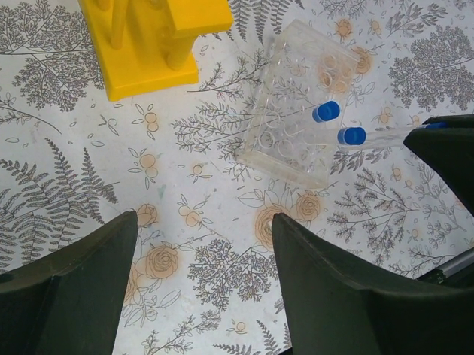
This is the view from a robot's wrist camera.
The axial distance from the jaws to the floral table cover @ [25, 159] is 8.2 cm.
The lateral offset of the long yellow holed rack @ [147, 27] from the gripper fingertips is 4.9 cm to the left.
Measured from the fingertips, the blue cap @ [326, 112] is 12.8 cm away.
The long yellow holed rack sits 26.2 cm from the camera.
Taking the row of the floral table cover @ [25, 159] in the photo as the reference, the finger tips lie below it.
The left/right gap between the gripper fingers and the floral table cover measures 13.4 cm to the left.
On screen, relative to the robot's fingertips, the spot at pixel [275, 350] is lower.
